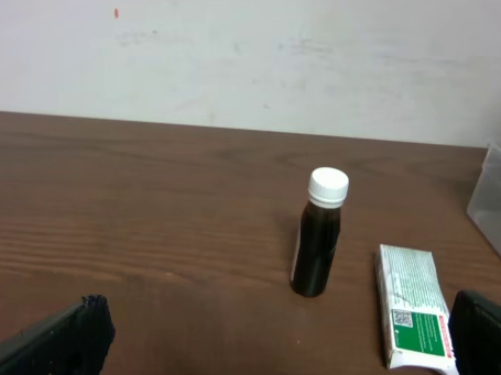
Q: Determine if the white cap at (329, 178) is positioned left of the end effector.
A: No
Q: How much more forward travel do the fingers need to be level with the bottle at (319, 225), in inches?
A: ~6.6 in
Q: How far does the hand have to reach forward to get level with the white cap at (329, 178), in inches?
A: ~6.9 in
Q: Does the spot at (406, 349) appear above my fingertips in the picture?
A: No
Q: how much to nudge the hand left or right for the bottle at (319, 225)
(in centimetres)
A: 3.7 cm to the right
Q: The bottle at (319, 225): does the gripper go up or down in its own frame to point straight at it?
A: Down
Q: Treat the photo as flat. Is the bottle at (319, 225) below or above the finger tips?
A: Above
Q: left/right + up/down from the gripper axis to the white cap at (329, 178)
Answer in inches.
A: 1.7 in to the right, 1.7 in down
